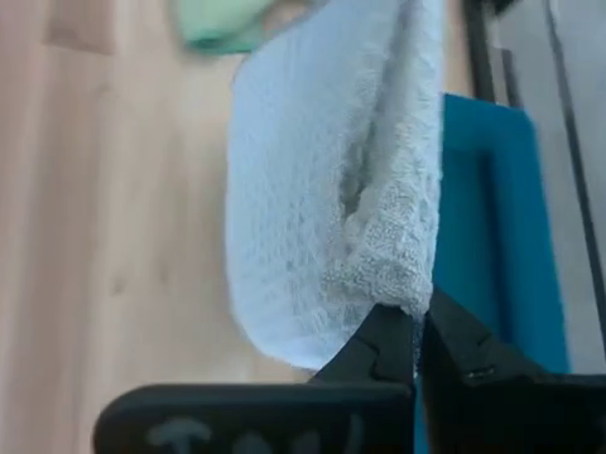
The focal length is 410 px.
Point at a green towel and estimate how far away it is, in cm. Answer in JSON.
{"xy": [220, 25], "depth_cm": 29.5}
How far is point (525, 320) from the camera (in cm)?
35.9
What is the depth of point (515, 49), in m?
1.824
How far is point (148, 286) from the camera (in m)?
0.257
